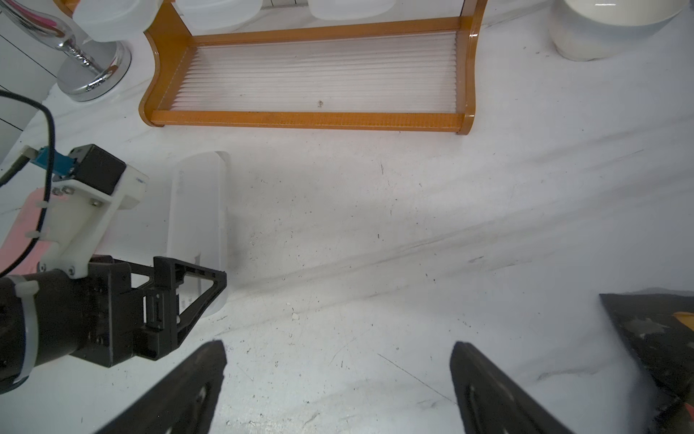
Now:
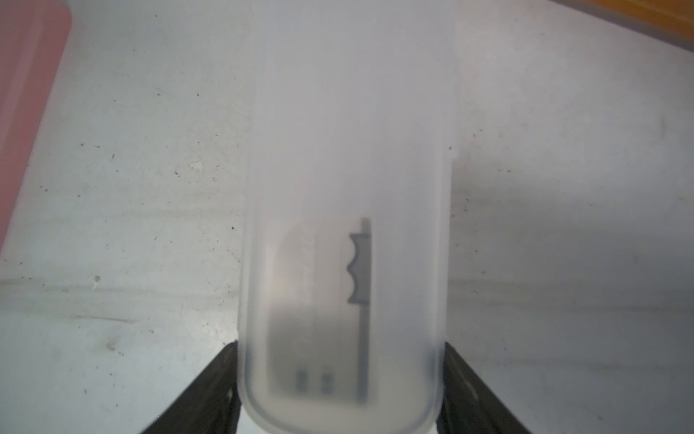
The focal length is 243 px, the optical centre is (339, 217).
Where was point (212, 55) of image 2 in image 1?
[171, 205]
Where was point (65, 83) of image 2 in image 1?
[107, 237]
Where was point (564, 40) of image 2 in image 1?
[328, 148]
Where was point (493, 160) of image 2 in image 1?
[301, 212]
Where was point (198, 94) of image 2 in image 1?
[165, 224]
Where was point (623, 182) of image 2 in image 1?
[364, 204]
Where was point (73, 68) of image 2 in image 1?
[111, 230]
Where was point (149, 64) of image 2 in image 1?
[144, 217]
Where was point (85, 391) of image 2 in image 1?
[113, 386]
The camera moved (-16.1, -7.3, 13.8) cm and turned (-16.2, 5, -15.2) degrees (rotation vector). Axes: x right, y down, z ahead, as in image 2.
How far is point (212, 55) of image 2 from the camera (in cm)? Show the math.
Match in image 1: (171, 205)
Lens distortion: small, but non-square pixels can throw off triangulation
Depth by eye ≈ 16.7 cm
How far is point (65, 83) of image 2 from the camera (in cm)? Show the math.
Match in image 1: (107, 237)
Lens distortion: small, but non-square pixels can throw off triangulation
Depth by eye ≈ 16.4 cm
